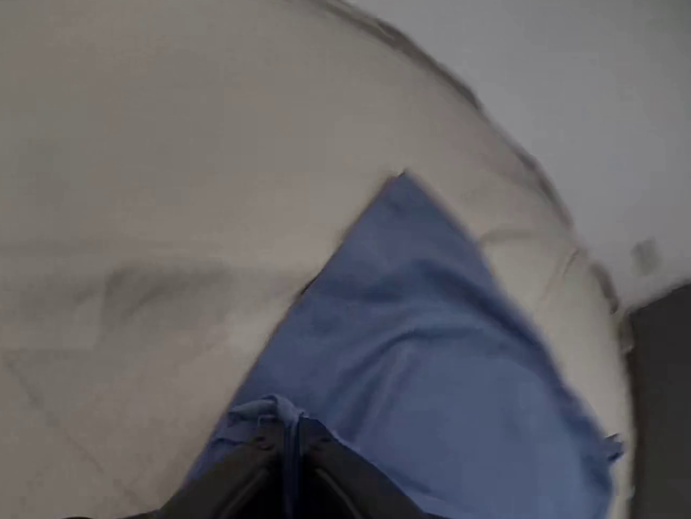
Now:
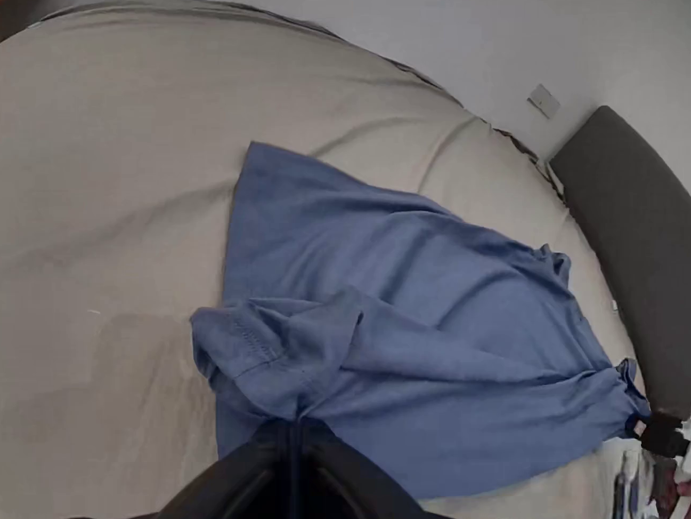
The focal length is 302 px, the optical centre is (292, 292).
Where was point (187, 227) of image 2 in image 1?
[200, 338]
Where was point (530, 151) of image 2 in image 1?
[616, 297]
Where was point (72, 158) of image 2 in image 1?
[93, 130]
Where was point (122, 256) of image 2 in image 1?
[74, 350]
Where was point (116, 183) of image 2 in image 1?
[125, 201]
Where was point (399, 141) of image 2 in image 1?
[524, 265]
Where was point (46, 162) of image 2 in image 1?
[59, 123]
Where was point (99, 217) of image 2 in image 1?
[71, 256]
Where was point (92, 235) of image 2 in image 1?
[47, 285]
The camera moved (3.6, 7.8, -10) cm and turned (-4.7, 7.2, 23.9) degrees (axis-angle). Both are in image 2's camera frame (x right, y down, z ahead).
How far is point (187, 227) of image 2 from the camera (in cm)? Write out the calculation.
Match in image 1: (200, 338)
Lens distortion: small
Without the rotation = (200, 338) rotated by (4.7, -7.2, -23.9) degrees = (182, 357)
Shift in y = 357 - 227 = 130 px
Pixels from centre = 357 - 292 = 65 px
Depth = (focal length * move down - pixels from centre * move ahead) / shift = (302 * 7.8 - 65 * (-10)) / 130 = (2355.6 - (-650)) / 130 = 3005.6 / 130 = 23.1 cm
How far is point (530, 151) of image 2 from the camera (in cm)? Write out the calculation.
Match in image 1: (616, 297)
Lens distortion: too large to triangulate
Estimated depth: about 101.4 cm
